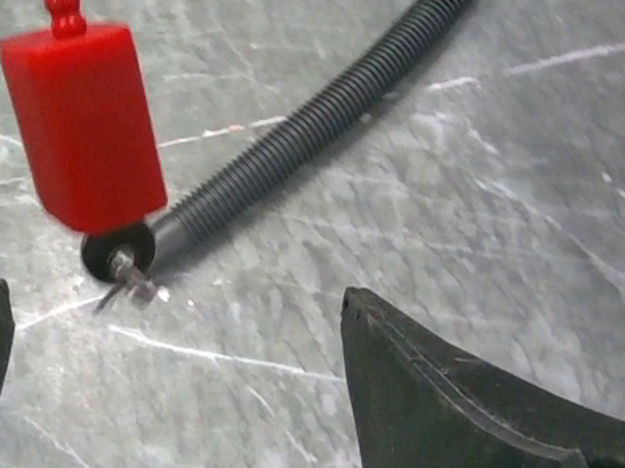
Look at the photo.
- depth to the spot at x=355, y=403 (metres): 0.141
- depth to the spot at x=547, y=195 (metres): 0.365
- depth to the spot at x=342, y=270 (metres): 0.354
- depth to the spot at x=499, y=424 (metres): 0.082
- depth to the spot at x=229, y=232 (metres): 0.361
